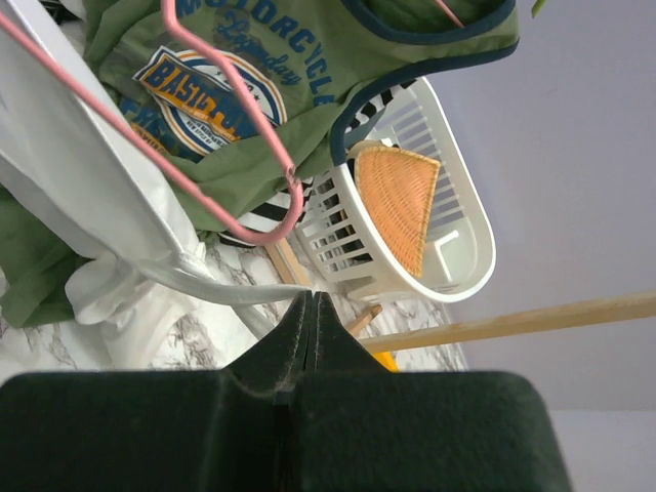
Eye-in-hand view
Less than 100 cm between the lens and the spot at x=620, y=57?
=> Yep.
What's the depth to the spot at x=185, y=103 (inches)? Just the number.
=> 17.4
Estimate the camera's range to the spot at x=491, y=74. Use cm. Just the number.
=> 68.5
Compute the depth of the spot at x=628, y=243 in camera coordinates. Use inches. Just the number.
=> 24.4
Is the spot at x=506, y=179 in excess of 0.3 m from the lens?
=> Yep.
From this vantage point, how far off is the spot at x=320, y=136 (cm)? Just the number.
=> 47.0
